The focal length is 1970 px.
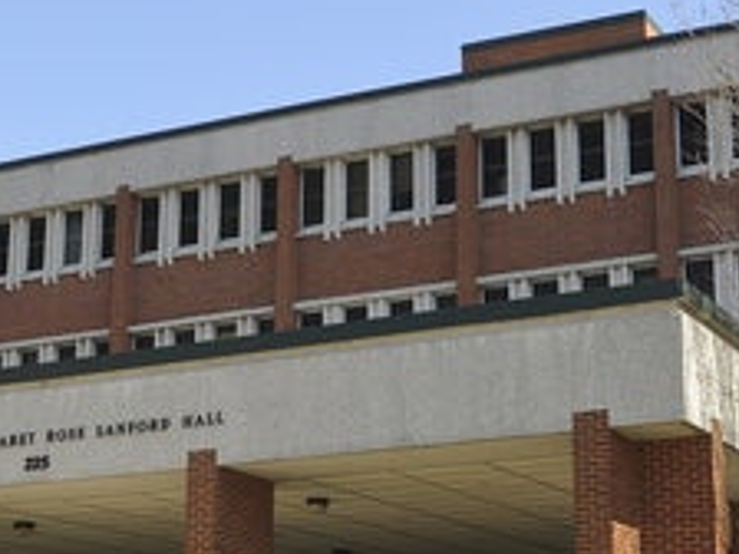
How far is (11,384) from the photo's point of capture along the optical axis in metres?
22.8

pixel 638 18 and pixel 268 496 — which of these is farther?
pixel 638 18

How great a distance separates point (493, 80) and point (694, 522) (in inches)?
841

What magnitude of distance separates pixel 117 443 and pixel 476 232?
1854 cm

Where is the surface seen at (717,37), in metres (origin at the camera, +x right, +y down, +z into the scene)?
(6.63, -4.56, 37.23)

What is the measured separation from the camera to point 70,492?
23336mm

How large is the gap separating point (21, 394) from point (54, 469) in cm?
98

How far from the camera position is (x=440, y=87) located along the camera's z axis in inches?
1603

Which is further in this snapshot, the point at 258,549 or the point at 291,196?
the point at 291,196

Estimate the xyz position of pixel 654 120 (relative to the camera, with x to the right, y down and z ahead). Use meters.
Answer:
(5.57, -3.06, 38.23)

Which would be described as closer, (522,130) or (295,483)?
(295,483)

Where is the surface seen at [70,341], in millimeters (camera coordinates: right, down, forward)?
(-6644, 1439, 44576)

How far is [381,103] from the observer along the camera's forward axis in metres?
41.4

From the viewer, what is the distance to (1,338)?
45506mm

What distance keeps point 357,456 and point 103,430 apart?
309 centimetres

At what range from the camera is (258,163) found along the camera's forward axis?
42619 millimetres

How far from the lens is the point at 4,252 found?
46.4 metres

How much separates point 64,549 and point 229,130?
53.0 ft

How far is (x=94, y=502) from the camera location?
2412cm

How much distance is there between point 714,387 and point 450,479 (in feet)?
12.9

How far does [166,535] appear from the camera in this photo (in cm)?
2710
